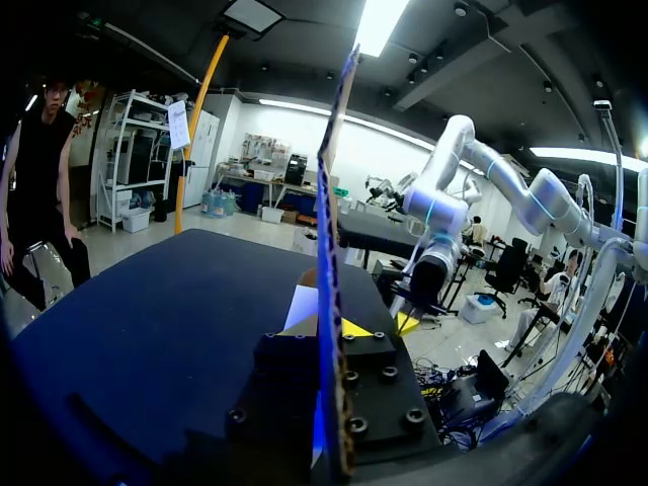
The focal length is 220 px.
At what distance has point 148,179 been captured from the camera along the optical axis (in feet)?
7.516

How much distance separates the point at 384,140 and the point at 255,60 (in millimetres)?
3503

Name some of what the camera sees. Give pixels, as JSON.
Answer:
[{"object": "panel", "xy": [328, 234]}]

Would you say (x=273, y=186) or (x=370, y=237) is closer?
(x=370, y=237)

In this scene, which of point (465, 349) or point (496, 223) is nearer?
point (465, 349)

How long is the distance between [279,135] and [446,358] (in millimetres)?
5099

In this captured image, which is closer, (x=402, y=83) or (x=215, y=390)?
(x=215, y=390)

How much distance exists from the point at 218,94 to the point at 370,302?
17.438 ft

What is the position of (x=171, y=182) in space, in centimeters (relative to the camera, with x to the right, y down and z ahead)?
(-268.7, -95.1, 293.5)

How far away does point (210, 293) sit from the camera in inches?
15.16

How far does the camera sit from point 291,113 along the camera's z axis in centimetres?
443.4

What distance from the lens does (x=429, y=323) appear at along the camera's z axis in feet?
5.963

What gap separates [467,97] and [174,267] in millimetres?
4569

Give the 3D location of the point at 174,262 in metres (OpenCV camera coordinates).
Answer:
(-0.383, 0.064, 0.441)

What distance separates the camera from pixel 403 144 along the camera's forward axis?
15.064 ft

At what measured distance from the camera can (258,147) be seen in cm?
457.2

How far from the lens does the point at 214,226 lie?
3.033 m

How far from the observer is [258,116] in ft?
14.479
